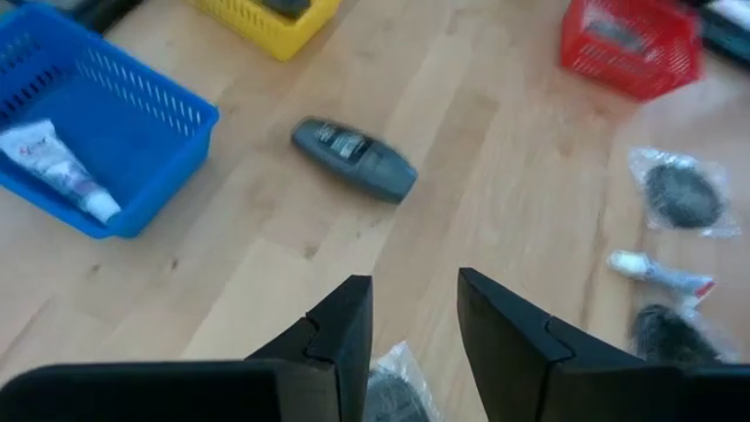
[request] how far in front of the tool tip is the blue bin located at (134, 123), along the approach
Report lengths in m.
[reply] To be level with the blue bin located at (134, 123), the gripper must still advance 0.212m.
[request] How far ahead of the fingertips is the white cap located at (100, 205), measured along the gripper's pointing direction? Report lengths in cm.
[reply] For the fingertips to be even with the white cap located at (100, 205), the arm must advance 14.8cm.
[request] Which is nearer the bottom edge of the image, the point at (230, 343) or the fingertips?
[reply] The point at (230, 343) is nearer the bottom of the image than the fingertips.
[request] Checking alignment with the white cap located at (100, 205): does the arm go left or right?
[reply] Relative to the end effector, the white cap located at (100, 205) falls on the left.
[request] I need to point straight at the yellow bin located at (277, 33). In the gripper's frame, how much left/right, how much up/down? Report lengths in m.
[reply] The alignment correction needed for the yellow bin located at (277, 33) in the gripper's own frame is 0.100m left and 0.092m up.
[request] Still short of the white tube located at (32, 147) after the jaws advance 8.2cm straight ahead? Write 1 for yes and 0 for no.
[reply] 1
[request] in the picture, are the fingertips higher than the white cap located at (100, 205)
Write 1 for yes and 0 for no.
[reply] 0.
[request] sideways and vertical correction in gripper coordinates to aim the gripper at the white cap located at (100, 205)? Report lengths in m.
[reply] The alignment correction needed for the white cap located at (100, 205) in the gripper's frame is 0.202m left and 0.027m down.
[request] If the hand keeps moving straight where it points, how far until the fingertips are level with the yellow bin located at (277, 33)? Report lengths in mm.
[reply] The along-axis distance from the fingertips to the yellow bin located at (277, 33) works out to 272mm.
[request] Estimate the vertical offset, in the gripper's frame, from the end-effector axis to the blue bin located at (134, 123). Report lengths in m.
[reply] In gripper coordinates, the vertical correction needed to align with the blue bin located at (134, 123) is 0.021m up.
